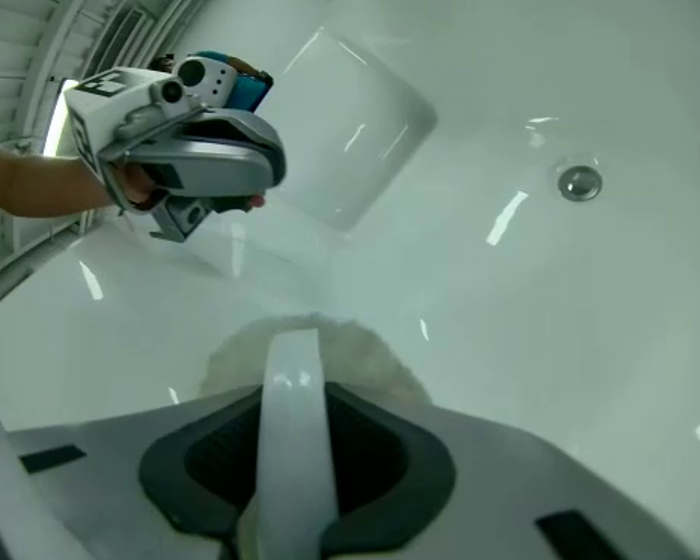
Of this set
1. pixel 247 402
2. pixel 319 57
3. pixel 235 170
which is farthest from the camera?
pixel 319 57

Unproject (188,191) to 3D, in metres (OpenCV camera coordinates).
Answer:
(-0.107, -0.060, 0.123)

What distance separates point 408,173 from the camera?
634mm

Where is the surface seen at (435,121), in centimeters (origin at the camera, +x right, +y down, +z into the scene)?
(26.9, -45.6, 58.4)

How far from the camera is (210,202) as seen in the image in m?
0.20

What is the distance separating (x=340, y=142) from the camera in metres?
0.66

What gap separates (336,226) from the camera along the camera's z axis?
71.3 centimetres

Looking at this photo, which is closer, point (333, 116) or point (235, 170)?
point (235, 170)

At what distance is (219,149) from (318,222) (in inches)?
24.57

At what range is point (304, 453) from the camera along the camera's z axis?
6.9 centimetres

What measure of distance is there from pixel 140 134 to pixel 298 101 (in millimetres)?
701

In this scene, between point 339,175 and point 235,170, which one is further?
point 339,175

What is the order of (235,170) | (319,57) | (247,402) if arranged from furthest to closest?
(319,57), (235,170), (247,402)

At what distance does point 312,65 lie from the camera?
0.58m

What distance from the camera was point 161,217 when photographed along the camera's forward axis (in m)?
0.17

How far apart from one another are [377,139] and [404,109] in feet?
0.43

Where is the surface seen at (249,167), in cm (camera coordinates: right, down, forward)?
(-5.5, -6.4, 11.1)

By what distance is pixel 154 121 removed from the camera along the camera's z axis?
11.0 cm

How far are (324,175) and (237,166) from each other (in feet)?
2.09

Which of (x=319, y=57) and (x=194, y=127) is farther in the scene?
(x=319, y=57)

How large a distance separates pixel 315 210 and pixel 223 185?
24.17 inches

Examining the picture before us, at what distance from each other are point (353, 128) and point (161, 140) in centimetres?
67.7

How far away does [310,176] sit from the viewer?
0.69 meters
